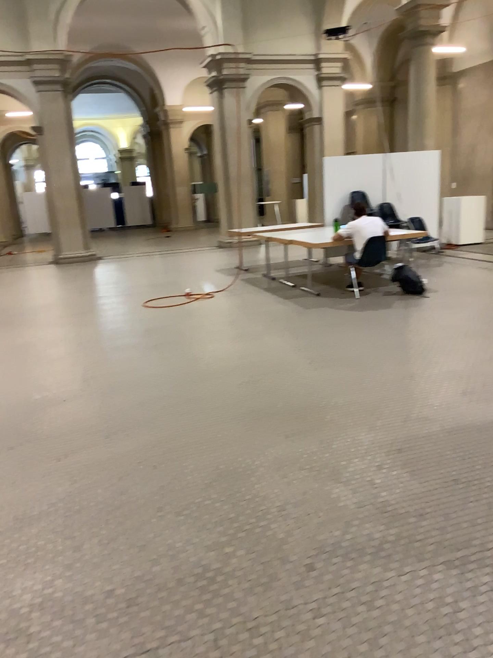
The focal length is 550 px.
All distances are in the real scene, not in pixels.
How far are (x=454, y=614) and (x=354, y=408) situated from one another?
6.10ft

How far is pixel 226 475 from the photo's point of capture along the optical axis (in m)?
2.97

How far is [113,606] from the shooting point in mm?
2078

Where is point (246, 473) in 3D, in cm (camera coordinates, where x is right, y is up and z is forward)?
(1, -83, 298)

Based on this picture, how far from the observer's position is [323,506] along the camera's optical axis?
2.62m

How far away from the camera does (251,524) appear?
252 centimetres

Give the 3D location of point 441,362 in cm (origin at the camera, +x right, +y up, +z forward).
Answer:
(160, -33, 445)

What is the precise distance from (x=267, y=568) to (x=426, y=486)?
0.98m

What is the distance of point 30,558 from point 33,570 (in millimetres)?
98

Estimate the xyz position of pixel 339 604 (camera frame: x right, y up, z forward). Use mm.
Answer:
(345, -1039, 2010)

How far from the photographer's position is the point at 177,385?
4.37m

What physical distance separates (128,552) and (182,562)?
0.26m

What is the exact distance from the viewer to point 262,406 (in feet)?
12.7

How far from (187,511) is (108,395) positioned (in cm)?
181

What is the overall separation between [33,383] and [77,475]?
1.80 metres

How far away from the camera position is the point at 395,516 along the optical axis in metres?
2.50

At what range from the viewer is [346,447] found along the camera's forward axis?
3199mm

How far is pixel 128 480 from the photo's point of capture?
9.83ft
